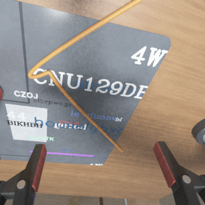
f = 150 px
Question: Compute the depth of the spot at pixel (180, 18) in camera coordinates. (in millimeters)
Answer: 190 millimeters

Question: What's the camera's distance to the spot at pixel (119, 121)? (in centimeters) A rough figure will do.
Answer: 31 centimeters

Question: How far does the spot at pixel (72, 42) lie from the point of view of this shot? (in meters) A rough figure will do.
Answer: 0.19 meters

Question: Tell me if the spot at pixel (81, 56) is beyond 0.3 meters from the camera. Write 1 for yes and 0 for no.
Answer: 0

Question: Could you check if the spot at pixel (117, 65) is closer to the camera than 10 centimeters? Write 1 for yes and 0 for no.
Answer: 0

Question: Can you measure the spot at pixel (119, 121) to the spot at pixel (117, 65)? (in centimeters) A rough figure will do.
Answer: 13 centimeters

